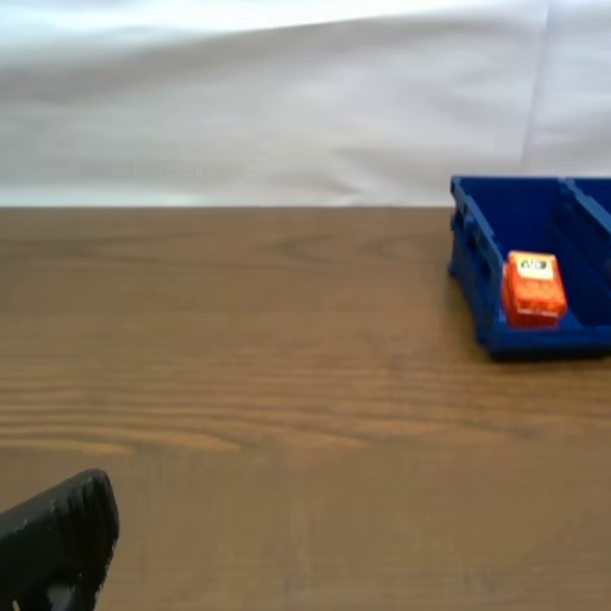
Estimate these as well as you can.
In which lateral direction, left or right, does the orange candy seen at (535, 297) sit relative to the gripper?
Right
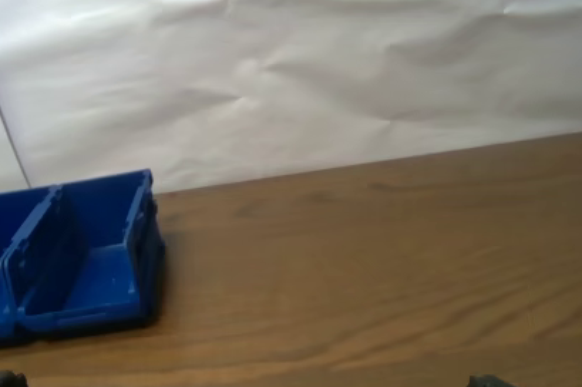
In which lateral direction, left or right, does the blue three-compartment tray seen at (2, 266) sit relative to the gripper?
Left
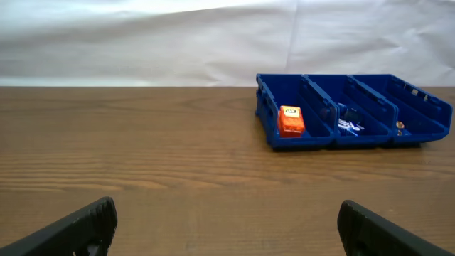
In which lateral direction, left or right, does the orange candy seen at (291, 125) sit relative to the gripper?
Right
